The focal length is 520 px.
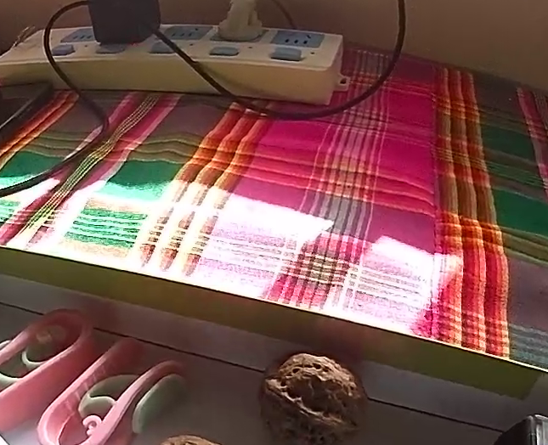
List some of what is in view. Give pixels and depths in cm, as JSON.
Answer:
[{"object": "power strip", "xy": [166, 60], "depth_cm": 33.0}]

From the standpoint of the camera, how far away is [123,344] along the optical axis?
0.514ft

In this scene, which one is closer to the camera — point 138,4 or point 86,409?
point 86,409

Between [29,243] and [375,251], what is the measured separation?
6.02 inches

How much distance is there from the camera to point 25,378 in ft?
0.47

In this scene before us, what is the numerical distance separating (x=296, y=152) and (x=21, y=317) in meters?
0.16

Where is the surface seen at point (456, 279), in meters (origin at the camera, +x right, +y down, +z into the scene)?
(0.077, 0.021, 0.210)

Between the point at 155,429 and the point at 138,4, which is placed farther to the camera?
the point at 138,4

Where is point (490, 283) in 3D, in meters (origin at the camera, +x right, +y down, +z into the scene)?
(0.093, 0.022, 0.209)

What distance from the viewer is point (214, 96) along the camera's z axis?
0.33m

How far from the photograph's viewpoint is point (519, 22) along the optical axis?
364 mm

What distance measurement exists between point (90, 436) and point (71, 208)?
0.444 ft

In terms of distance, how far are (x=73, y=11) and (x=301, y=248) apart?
0.38 metres

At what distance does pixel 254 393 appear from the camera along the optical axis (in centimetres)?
16.2

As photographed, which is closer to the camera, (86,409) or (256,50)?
(86,409)

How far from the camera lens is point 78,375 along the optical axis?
0.15m

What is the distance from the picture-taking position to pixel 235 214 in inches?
9.15

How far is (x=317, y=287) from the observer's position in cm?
20.1
